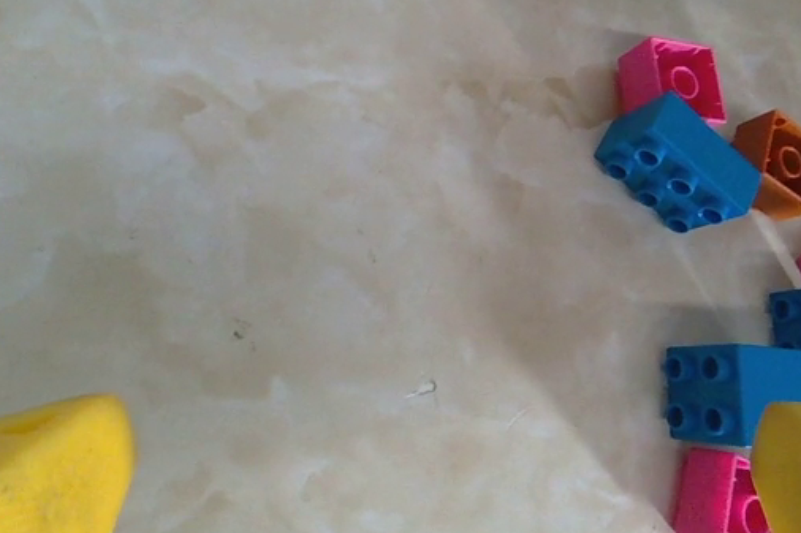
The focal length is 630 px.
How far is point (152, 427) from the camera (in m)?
0.155
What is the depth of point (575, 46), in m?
0.244
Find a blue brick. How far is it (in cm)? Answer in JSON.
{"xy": [721, 385], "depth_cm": 20.0}
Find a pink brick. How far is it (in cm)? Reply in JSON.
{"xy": [660, 65], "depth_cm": 23.7}
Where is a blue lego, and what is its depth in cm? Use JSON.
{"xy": [671, 160], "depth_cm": 21.3}
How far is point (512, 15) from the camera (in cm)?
23.5
